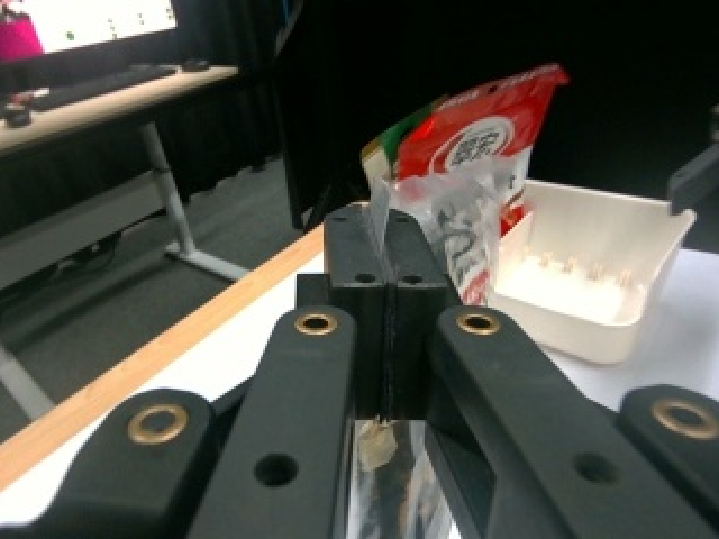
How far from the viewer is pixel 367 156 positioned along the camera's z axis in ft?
1.43

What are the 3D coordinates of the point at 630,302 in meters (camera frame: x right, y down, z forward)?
(0.252, 0.030, 0.467)

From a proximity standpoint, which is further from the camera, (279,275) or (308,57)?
(308,57)

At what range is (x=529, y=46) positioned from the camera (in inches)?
39.18

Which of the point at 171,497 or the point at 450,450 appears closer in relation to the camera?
the point at 171,497

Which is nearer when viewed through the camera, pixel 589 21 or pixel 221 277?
pixel 589 21

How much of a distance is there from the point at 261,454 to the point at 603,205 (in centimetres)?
48.8

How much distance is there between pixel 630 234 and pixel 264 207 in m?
2.06

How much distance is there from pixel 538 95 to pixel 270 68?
1.13 metres

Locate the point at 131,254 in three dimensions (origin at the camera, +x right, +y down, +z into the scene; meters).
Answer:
(-1.005, -0.064, 2.092)

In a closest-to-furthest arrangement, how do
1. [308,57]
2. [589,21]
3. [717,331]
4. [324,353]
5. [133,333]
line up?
1. [324,353]
2. [717,331]
3. [589,21]
4. [308,57]
5. [133,333]

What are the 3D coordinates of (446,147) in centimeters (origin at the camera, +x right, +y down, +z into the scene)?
(7.3, -10.4, 41.9)

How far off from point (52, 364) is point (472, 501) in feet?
5.87

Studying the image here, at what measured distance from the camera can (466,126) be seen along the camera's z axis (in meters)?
0.41

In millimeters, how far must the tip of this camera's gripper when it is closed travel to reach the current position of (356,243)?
7

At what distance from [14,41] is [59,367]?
98.1cm

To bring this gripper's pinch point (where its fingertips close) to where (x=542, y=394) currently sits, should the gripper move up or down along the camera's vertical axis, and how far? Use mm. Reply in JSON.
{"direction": "down", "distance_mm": 20}

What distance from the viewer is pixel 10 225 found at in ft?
5.72

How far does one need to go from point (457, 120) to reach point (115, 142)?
203.4 centimetres

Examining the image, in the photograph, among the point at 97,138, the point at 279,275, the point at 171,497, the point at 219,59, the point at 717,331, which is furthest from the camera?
the point at 219,59

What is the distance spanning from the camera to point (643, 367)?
0.41 metres

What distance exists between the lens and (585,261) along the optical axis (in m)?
0.51

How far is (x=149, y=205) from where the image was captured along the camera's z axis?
5.965 feet

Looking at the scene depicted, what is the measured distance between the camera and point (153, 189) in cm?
180.6

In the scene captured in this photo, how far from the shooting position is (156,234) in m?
2.24

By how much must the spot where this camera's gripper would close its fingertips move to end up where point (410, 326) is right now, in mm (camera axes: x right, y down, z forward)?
(10, 15, -21)

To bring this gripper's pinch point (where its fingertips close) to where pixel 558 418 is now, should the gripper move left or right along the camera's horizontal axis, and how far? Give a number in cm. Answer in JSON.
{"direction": "right", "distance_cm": 2.4}
